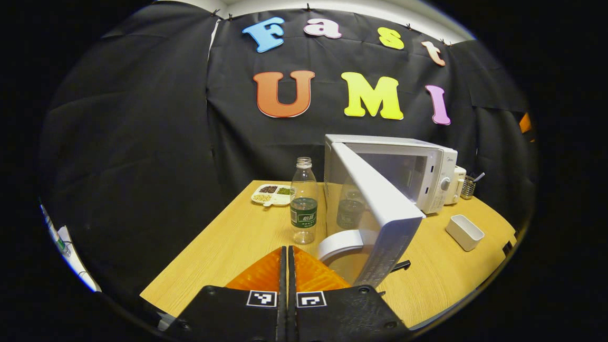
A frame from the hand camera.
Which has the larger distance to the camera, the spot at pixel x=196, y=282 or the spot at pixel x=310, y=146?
That would be the spot at pixel x=310, y=146.
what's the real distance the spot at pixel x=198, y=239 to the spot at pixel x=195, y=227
Around 478mm.
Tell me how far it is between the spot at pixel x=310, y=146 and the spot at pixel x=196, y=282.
That's roughly 754mm.
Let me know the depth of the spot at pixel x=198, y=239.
Roughly 340mm.
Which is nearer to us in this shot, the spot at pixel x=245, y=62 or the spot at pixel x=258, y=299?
That's the spot at pixel x=258, y=299.
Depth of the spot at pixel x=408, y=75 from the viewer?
The spot at pixel x=408, y=75 sits about 719mm away.
